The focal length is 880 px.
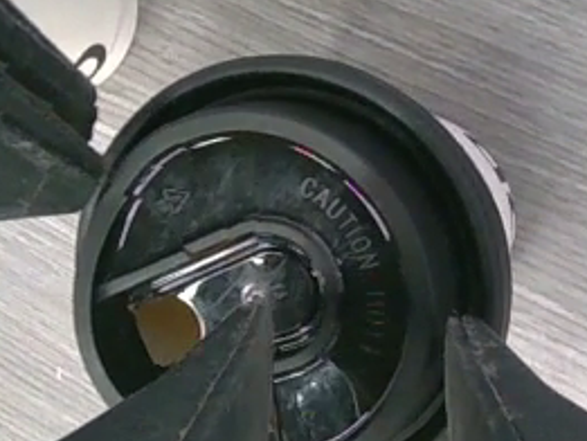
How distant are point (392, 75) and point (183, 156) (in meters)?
0.122

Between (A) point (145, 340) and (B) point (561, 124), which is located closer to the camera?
(A) point (145, 340)

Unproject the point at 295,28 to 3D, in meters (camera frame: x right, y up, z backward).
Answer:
(0.001, 0.060, -0.279)

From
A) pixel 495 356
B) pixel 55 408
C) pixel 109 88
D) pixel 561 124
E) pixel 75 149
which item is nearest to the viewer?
pixel 495 356

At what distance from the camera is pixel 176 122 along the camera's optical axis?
6.33 inches

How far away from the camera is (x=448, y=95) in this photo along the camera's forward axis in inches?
10.35

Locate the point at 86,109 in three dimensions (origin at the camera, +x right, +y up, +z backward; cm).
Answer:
(-3.7, 2.0, -16.2)

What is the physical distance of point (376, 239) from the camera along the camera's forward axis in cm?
15.0

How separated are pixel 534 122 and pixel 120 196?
13.7 centimetres

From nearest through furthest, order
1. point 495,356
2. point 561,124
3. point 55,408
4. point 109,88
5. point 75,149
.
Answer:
point 495,356 → point 75,149 → point 561,124 → point 109,88 → point 55,408

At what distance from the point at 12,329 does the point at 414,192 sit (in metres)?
0.227

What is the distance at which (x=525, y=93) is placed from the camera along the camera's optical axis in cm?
25.4

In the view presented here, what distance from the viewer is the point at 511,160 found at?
25.8 cm

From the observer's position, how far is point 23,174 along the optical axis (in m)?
0.148

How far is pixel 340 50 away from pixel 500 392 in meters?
0.187

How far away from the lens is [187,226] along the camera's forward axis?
16.4 cm

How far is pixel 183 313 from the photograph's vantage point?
0.167 metres

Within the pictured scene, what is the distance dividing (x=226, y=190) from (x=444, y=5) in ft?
0.423

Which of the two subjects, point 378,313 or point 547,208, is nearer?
point 378,313

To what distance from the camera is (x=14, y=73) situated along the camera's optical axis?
0.478 ft

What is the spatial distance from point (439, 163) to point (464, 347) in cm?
4.0

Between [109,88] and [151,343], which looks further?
[109,88]

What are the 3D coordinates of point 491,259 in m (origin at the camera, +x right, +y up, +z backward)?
(0.035, -0.007, -0.154)
